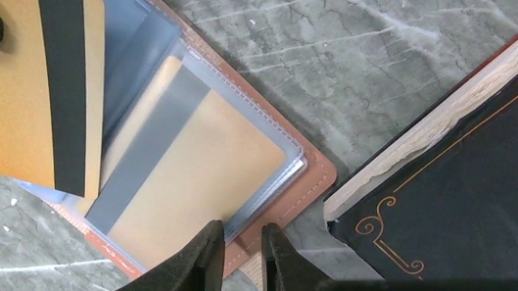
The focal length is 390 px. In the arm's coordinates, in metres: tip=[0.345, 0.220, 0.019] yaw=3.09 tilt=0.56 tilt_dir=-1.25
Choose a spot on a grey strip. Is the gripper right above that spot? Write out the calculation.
Grey strip: at (183, 96)
Spot straight below the gripper: (250, 223)
Gap right in the picture ~ -0.023 m
Gap up in the picture ~ 0.048 m
Picture right, in the arm's axes = (cos(yaw), sin(yaw)) = (cos(3.09), sin(3.09)) = (-0.999, 0.052)
Picture up, in the arm's axes = (-sin(yaw), cos(yaw)) = (-0.052, -0.999)
Move = gap right * picture right + gap up * picture up = -0.023 * (-0.999, 0.052) + 0.048 * (-0.052, -0.999) = (0.020, -0.049) m
Goal = tip + move = (0.345, 0.220) + (0.020, -0.049) = (0.365, 0.171) m
Distance to move = sqrt(0.020**2 + (-0.049)**2) = 0.053 m
Lined up (within 0.02 m)? 0.053 >= 0.02, so no
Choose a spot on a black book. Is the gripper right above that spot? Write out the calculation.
Black book: at (459, 199)
Spot straight below the gripper: (250, 223)
Gap right in the picture ~ 0.070 m
Gap up in the picture ~ 0.022 m
Picture right, in the arm's axes = (cos(yaw), sin(yaw)) = (cos(3.09), sin(3.09)) = (-0.999, 0.052)
Picture up, in the arm's axes = (-sin(yaw), cos(yaw)) = (-0.052, -0.999)
Move = gap right * picture right + gap up * picture up = 0.070 * (-0.999, 0.052) + 0.022 * (-0.052, -0.999) = (-0.071, -0.018) m
Goal = tip + move = (0.345, 0.220) + (-0.071, -0.018) = (0.274, 0.202) m
Distance to move = sqrt((-0.071)**2 + (-0.018)**2) = 0.073 m
Lined up (within 0.02 m)? 0.073 >= 0.02, so no
